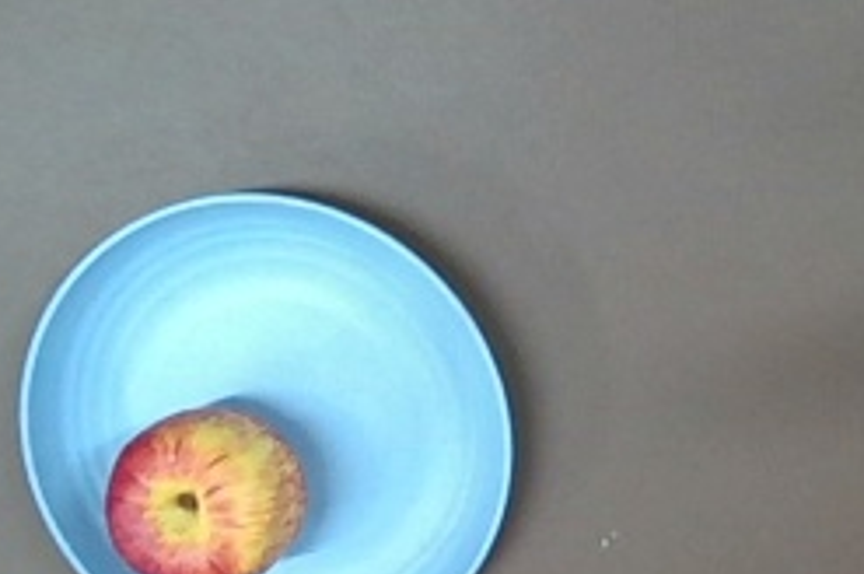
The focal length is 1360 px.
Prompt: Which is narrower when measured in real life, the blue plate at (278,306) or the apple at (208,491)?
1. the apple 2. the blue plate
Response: 1

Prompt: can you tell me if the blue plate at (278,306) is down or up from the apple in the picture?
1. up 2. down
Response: 1

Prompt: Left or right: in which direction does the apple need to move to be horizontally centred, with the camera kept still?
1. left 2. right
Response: 2

